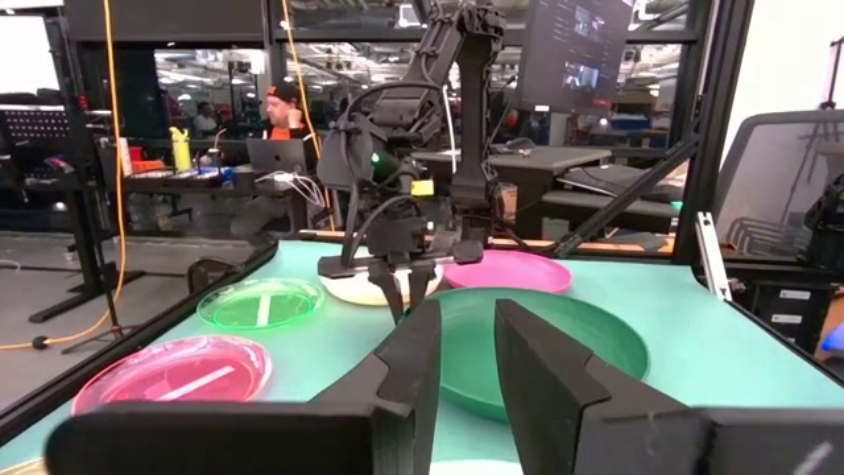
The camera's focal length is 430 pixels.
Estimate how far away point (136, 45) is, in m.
3.193
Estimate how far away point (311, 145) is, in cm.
245.9
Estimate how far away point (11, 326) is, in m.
2.263
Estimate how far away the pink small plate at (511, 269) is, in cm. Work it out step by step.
Real size ≈ 19.0 cm
Edge pixels: (446, 266), (571, 274)
Size in the image = √((571 - 446)² + (274 - 266)²) = 125 px
Distance = focal length × real size / size in the image = 430 × 19.0 / 125 = 65.4 cm
